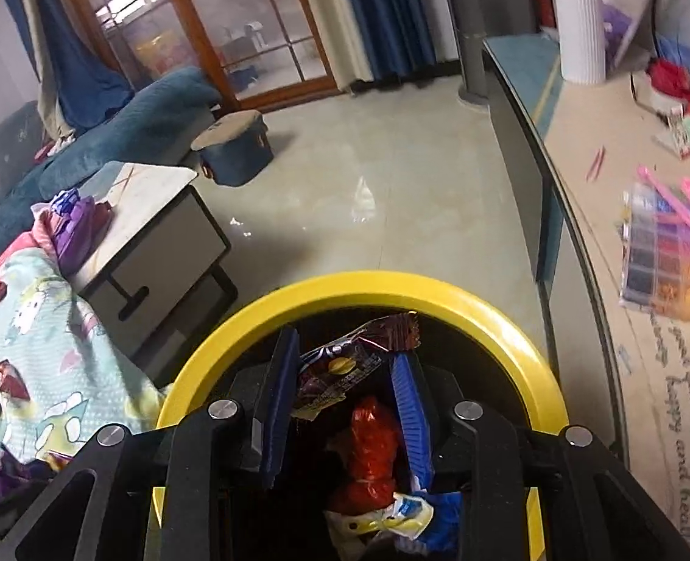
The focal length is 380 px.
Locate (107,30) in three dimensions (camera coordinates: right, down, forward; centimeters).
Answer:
(-172.9, -175.2, 182.2)

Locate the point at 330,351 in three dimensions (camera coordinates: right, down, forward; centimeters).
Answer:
(-0.5, 2.3, 11.8)

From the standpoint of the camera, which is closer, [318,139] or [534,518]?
[534,518]

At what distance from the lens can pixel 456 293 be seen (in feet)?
0.867

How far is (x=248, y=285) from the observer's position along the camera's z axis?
3.693ft

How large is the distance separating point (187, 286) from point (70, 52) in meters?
2.241

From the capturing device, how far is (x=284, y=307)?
0.954 feet

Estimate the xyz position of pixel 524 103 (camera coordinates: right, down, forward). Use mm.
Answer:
(324, -311, 560)

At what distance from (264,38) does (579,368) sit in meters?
2.324

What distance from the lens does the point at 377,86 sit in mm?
1867

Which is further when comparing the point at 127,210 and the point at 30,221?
the point at 30,221

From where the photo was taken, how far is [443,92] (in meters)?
1.611

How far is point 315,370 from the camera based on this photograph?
118 mm

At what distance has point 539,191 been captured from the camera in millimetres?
503

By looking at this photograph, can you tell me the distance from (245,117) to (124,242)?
1015mm

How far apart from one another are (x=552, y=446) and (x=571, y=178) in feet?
1.475

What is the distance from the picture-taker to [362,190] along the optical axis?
49.90 inches

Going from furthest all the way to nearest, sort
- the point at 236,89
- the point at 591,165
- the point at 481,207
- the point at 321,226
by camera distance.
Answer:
the point at 236,89 > the point at 321,226 > the point at 481,207 > the point at 591,165

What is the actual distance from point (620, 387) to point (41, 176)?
2558mm

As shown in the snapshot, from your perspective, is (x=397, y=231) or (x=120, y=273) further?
(x=397, y=231)

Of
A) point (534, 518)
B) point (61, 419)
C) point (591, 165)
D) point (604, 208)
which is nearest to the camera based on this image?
point (534, 518)

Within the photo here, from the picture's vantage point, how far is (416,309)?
0.920 ft

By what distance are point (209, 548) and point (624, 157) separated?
22.94 inches
